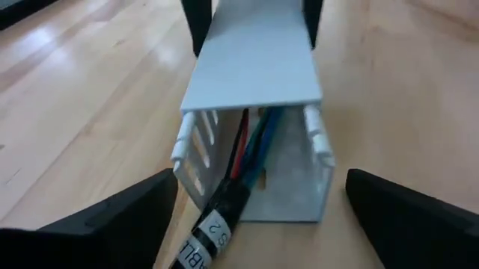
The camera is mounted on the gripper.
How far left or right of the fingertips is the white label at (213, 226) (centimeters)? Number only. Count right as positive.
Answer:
-2.1
